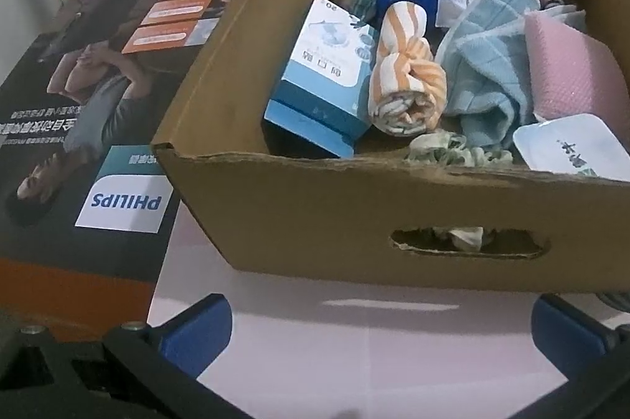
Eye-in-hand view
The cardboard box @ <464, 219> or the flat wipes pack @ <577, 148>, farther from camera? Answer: the flat wipes pack
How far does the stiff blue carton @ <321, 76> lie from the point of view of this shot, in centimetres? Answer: approximately 31.8 cm
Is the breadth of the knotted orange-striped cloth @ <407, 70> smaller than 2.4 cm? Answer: nope
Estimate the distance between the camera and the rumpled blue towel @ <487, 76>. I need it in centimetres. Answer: approximately 32.7 cm
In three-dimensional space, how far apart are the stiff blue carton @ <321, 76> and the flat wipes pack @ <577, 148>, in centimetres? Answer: approximately 17.8 cm
